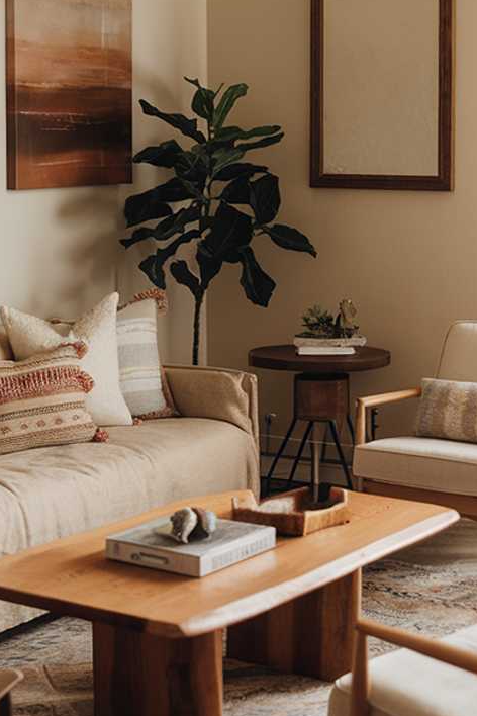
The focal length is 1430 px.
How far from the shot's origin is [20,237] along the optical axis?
18.1ft

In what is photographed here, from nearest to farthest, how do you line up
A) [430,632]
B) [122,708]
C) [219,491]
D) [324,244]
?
[122,708]
[430,632]
[219,491]
[324,244]

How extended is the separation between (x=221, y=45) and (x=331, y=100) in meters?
0.64

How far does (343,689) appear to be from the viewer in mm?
2831

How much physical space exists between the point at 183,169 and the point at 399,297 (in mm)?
1059

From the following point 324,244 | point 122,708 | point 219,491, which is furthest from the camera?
point 324,244

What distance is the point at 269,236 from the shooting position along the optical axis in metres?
6.02

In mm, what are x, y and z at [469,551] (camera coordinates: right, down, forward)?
(836, 700, 5289)

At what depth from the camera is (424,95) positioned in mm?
5846

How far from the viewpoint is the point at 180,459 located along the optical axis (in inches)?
193

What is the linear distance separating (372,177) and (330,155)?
22 cm

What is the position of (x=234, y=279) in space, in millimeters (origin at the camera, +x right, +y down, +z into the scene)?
(-16, -354, 6460)

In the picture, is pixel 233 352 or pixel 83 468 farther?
pixel 233 352

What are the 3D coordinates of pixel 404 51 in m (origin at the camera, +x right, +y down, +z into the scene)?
(0.68, -1.26, 5.88)

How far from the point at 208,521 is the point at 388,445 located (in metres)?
1.57

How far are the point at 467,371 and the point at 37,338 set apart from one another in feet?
5.28

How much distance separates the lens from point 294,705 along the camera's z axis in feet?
12.6

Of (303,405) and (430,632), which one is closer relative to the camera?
(430,632)

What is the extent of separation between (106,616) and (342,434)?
3.15 m

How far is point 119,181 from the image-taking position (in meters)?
5.96

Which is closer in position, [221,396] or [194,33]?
[221,396]

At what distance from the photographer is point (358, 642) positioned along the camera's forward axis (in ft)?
9.05

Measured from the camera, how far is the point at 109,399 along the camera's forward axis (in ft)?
16.9
